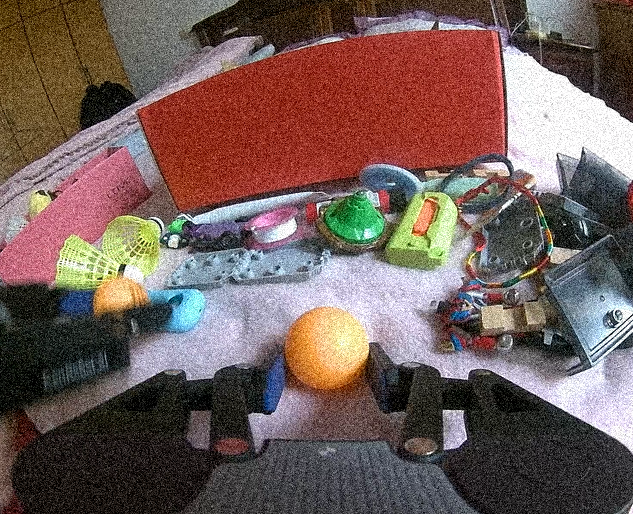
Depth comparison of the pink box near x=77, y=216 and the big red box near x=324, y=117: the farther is the pink box.
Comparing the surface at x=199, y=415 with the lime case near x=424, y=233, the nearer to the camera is the surface at x=199, y=415.
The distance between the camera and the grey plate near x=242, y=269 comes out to 230 millimetres.
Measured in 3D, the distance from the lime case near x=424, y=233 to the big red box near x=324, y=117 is 127 millimetres.
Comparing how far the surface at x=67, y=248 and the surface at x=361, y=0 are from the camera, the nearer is the surface at x=67, y=248.
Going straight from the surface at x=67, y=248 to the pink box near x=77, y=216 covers 204 millimetres.
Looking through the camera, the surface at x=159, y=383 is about 78 millimetres away.
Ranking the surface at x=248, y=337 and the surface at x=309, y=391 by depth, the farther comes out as the surface at x=248, y=337.
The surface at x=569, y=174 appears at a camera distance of 188 millimetres.
